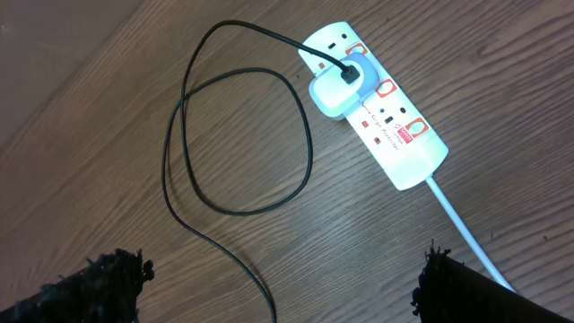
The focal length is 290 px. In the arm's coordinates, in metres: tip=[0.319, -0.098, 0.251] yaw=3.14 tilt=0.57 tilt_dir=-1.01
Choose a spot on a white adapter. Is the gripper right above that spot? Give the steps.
White adapter: pixel (369, 101)
Where the gripper would land: (357, 199)
Gap right in the image ≈ 0.016 m
Gap up in the image ≈ 0.109 m
Image right, in the arm's axes = (cos(yaw), sin(yaw)) = (cos(3.14), sin(3.14)) = (-1.000, 0.002)
Image up, in the arm's axes = (-sin(yaw), cos(yaw)) = (-0.002, -1.000)
Move = gap right · image right + gap up · image up = 0.016 · (-1.000, 0.002) + 0.109 · (-0.002, -1.000) = (-0.016, -0.109) m
New position = tip + move = (0.319, -0.098) + (-0.016, -0.109) = (0.303, -0.207) m
Distance to move = √((-0.016)² + (-0.109)²) = 0.110 m
Lined up (within 0.02 m)? 0.110 ≥ 0.02, so no
